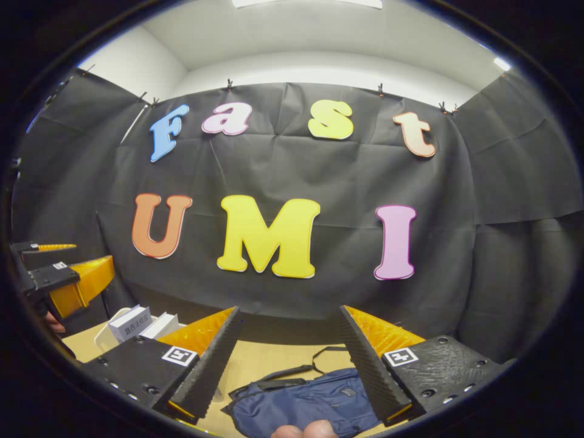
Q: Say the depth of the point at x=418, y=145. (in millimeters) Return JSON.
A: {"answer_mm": 718}
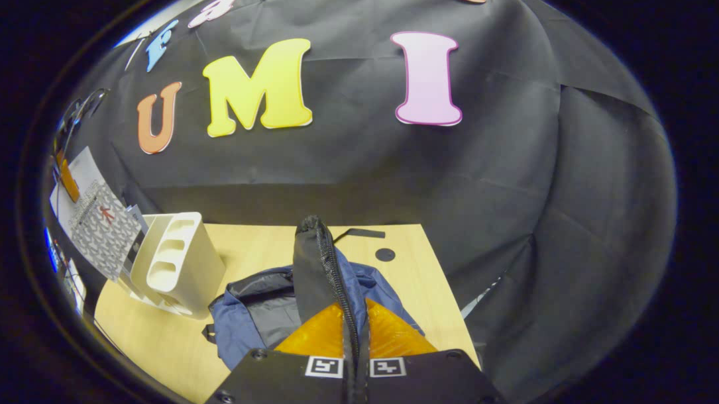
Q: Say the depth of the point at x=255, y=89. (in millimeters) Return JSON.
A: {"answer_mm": 482}
